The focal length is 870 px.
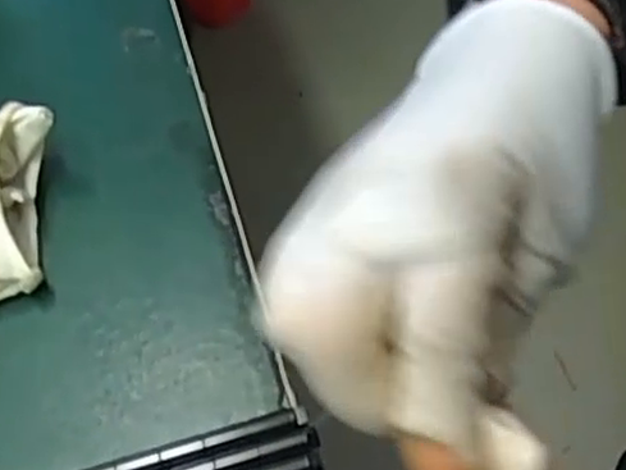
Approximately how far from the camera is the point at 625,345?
1.655 feet

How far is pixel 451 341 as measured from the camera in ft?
0.631

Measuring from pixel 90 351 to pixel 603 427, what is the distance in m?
0.326

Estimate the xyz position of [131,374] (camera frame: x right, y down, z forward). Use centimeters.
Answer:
(-6.1, 4.7, 29.6)

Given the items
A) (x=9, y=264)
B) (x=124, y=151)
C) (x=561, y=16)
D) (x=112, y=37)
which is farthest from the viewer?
(x=112, y=37)

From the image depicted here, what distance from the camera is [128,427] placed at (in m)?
0.283

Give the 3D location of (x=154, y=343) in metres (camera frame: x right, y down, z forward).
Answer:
(-0.054, 0.038, 0.301)

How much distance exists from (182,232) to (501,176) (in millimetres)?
160

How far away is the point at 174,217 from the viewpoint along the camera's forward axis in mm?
333

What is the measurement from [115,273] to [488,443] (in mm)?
171

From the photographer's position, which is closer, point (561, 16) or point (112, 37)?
point (561, 16)

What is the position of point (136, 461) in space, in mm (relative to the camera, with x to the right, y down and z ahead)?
(-54, 70, 270)

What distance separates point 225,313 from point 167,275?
0.029 m

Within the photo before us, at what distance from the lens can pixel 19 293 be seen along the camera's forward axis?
0.314 m

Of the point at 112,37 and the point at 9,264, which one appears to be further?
the point at 112,37

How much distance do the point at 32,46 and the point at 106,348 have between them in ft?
0.543

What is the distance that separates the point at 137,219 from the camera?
33.5 centimetres

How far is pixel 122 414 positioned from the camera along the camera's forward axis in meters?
0.287

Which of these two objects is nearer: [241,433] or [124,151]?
[241,433]

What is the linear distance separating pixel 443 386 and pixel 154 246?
0.163 m

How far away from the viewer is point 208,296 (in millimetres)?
309

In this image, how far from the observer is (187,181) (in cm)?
34.1

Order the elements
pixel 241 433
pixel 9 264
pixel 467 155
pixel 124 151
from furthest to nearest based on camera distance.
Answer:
pixel 124 151, pixel 9 264, pixel 241 433, pixel 467 155
